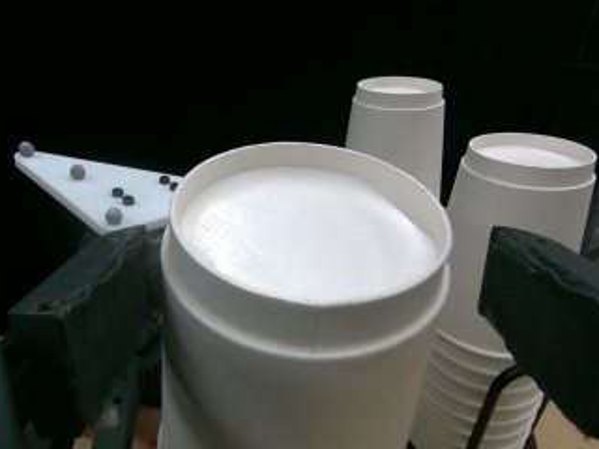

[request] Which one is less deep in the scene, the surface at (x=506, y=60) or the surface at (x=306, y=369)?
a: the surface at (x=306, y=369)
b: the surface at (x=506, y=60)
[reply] a
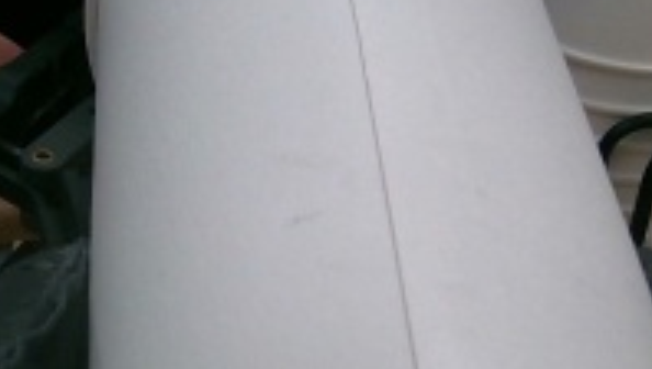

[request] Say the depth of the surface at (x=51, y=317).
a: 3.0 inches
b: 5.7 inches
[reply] a
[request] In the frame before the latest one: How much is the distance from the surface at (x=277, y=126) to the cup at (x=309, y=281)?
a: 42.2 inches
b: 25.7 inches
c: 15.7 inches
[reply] a
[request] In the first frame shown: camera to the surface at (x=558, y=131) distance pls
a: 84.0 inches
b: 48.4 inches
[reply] b
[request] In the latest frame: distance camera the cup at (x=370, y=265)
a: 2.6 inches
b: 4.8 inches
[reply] a
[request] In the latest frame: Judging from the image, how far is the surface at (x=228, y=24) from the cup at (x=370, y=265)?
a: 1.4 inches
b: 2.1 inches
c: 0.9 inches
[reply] a
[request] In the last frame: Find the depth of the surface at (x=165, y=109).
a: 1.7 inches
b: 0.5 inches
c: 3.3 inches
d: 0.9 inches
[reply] c
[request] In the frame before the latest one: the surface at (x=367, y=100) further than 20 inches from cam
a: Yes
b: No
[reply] b
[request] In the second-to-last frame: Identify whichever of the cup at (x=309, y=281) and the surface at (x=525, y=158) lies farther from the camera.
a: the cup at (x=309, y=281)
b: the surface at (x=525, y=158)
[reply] b
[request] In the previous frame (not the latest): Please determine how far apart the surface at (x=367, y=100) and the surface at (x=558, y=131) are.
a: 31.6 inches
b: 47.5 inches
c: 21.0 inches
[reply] b
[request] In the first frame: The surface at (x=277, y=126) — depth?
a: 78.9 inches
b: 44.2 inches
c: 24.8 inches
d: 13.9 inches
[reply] b
